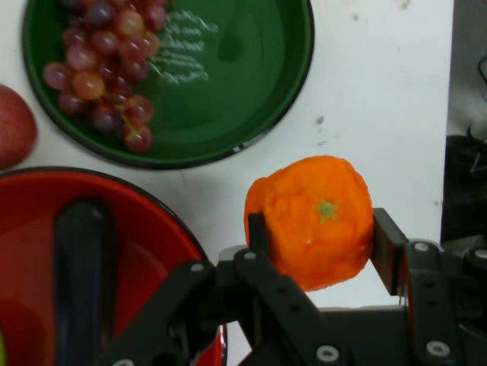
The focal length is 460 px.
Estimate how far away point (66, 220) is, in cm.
31.7
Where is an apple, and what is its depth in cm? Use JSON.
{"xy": [14, 126], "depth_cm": 31.9}
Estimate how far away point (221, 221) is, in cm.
36.3
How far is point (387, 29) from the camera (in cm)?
39.8
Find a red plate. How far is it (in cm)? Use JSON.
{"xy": [152, 229], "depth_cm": 33.8}
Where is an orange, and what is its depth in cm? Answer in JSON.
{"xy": [311, 221], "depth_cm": 17.9}
